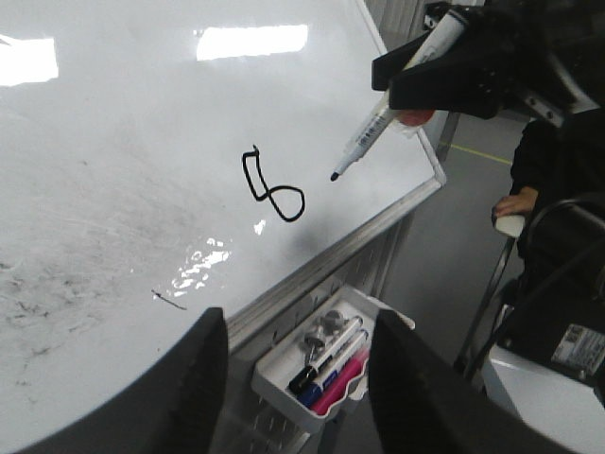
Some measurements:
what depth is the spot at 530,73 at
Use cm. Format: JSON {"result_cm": 28.6}
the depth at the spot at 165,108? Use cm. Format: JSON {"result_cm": 32.1}
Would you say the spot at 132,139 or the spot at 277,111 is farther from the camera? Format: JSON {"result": "spot at 277,111"}
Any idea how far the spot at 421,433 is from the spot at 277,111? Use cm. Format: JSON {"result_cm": 35.9}
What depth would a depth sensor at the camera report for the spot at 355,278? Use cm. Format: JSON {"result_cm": 64.8}
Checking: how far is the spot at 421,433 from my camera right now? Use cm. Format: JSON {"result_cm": 7.7}
